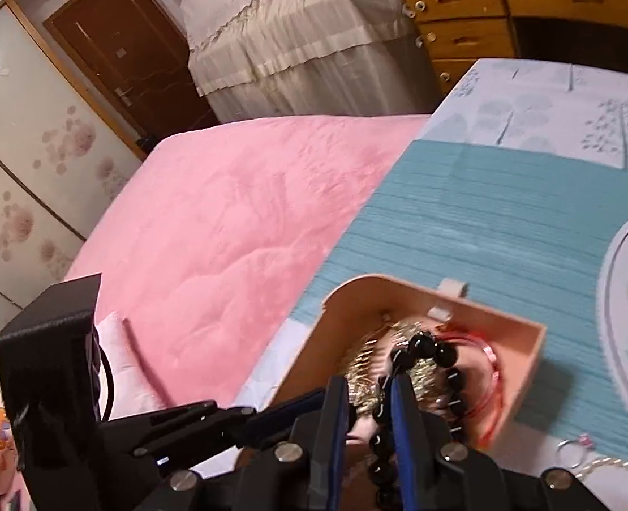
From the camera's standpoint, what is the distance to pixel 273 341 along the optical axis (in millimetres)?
294

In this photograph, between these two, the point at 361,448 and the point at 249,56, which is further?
the point at 249,56

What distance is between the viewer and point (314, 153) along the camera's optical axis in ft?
2.31

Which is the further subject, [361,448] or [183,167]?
[183,167]

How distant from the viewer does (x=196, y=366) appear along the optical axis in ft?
1.74

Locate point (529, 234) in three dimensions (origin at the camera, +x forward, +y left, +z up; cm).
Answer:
(22.1, -15.8, 1.9)

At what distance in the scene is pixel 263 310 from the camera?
1.692ft

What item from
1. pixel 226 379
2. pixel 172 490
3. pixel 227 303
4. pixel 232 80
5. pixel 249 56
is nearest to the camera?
pixel 172 490

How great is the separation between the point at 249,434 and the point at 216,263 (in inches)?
21.27

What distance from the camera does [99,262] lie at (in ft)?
3.96

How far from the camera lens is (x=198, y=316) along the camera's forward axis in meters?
0.60

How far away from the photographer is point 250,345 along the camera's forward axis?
0.49m

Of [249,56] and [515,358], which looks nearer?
[515,358]

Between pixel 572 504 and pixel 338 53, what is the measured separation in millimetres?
1409

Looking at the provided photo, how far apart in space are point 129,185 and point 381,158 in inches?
58.52

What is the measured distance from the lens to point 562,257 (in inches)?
7.75

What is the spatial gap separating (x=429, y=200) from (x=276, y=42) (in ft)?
4.52

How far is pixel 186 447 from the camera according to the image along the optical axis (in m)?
0.15

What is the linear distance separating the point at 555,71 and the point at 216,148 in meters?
0.97

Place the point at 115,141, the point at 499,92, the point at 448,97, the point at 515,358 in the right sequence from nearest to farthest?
1. the point at 515,358
2. the point at 499,92
3. the point at 448,97
4. the point at 115,141

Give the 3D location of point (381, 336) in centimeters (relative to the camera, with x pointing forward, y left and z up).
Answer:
(23.7, -4.7, -5.7)

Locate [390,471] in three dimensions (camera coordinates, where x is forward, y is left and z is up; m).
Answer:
(0.169, -0.041, -0.124)

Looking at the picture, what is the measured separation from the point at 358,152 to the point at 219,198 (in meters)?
0.38
